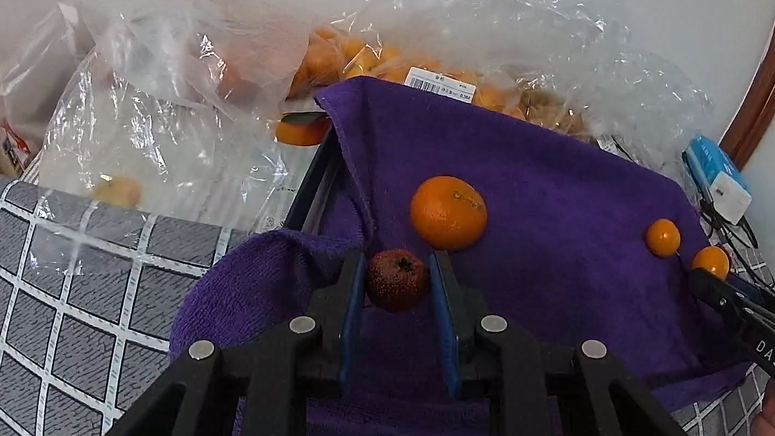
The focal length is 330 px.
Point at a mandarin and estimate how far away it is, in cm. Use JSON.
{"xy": [447, 212], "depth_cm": 16.2}
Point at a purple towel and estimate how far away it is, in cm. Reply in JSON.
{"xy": [537, 173], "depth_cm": 24.6}
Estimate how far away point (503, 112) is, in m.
0.272
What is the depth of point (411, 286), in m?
0.109
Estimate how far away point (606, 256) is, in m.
0.198
